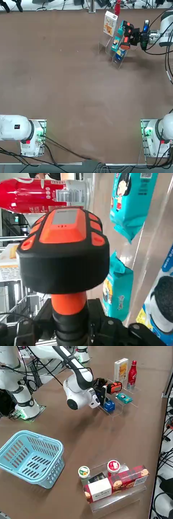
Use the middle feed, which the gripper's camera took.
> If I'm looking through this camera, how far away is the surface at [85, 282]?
It's about 8cm away.
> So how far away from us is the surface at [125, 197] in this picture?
16cm from the camera.
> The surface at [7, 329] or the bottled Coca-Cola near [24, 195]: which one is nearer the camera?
That's the surface at [7, 329].
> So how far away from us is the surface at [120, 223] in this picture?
It's 18cm away.
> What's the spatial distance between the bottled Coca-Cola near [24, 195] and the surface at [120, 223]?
Around 14cm, point to point.
